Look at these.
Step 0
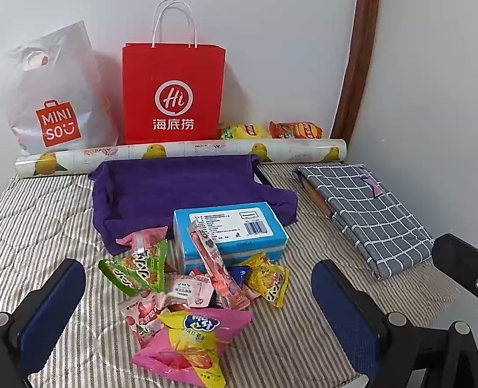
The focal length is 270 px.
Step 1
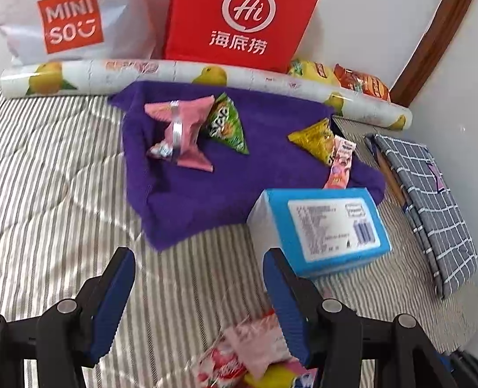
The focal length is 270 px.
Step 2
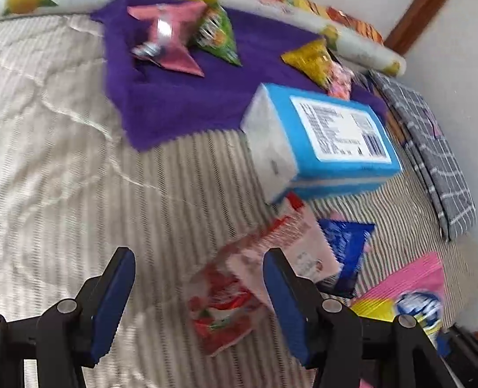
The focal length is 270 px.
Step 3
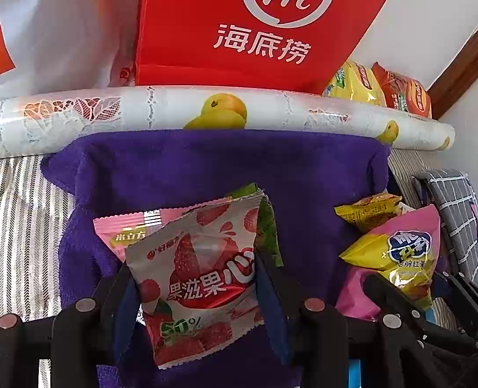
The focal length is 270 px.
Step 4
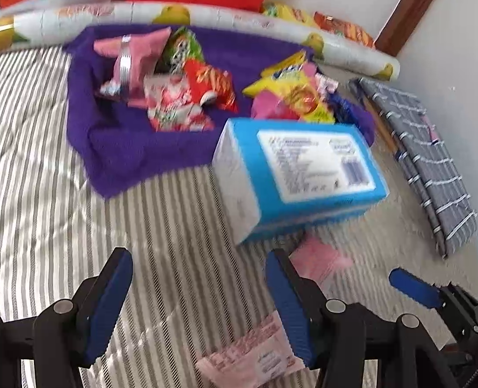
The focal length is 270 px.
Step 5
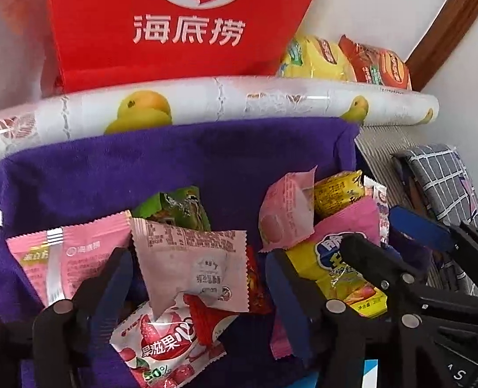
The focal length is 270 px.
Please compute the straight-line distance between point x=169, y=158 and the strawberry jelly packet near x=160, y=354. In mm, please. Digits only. 151
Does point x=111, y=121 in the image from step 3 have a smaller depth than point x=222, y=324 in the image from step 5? Nope
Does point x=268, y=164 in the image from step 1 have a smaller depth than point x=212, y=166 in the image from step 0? Yep
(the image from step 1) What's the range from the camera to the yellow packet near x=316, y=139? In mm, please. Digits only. 396
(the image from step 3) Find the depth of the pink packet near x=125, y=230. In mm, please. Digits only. 142
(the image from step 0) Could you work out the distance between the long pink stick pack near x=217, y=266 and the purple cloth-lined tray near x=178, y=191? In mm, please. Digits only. 273
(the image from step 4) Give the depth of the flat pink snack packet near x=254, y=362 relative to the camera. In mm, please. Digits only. 164
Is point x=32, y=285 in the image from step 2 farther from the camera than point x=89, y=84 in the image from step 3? Nope
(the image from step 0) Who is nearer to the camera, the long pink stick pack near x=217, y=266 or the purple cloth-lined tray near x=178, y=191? long pink stick pack
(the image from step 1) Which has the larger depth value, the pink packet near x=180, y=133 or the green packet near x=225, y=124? green packet
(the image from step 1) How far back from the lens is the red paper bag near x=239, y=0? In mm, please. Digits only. 334
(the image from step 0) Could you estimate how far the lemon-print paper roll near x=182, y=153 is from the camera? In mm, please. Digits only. 591
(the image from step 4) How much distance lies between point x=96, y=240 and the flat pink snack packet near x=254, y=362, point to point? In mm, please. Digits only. 149
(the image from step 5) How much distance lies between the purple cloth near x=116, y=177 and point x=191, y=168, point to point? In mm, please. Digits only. 64
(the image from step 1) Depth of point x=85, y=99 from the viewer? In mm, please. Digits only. 343
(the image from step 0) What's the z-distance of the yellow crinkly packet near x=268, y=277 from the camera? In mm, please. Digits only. 356
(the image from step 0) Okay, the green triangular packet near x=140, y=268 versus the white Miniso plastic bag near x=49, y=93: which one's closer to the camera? green triangular packet
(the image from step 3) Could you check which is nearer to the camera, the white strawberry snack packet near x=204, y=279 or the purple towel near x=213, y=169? white strawberry snack packet
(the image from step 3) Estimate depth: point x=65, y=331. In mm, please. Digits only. 57
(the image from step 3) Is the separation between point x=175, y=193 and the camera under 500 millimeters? Yep
